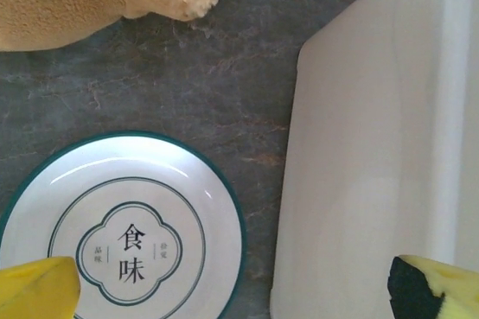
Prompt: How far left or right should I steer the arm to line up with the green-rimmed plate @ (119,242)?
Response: left: 8.5 centimetres

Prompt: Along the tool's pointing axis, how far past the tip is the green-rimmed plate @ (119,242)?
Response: about 13.2 centimetres

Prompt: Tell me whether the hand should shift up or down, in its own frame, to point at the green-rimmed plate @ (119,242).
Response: down

